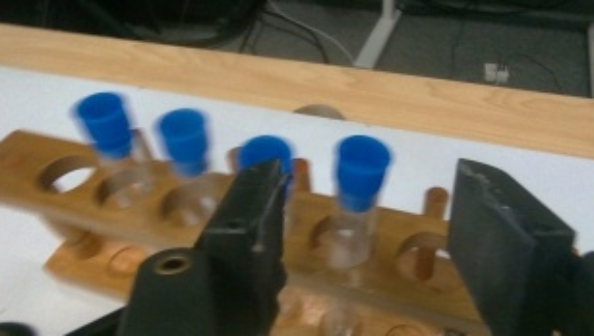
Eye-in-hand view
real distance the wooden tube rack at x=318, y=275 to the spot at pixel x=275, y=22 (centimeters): 174.7
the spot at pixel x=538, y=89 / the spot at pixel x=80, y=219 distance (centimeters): 142.9
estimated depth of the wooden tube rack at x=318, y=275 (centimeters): 13.7
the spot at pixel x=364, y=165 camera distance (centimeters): 11.7
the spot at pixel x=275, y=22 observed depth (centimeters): 176.0
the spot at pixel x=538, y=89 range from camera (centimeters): 128.2
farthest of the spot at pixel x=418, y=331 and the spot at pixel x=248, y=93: spot at pixel x=248, y=93
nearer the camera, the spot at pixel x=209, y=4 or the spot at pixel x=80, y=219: spot at pixel x=80, y=219
